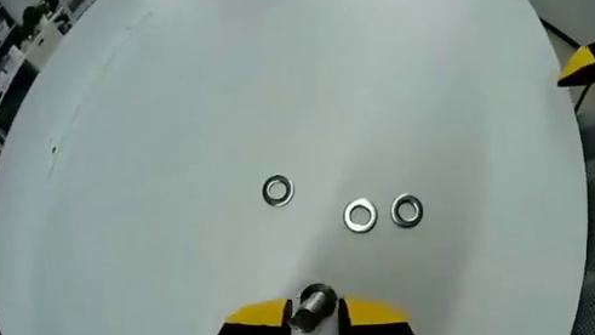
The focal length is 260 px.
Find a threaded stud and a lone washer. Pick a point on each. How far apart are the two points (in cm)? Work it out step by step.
Threaded stud: pixel (312, 306), depth ≈ 12.1 cm
Lone washer: pixel (278, 189), depth ≈ 15.7 cm
Difference across the image ≈ 6.3 cm
Depth difference = 15.7 − 12.1 = 3.6 cm
Total distance = √(difference across the image² + depth difference²) = √(6.3² + 3.6²) = 7.3 cm
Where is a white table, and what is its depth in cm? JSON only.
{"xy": [211, 85], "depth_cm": 19.3}
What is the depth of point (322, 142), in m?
0.163
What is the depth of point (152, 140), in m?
0.185
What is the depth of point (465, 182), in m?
0.143
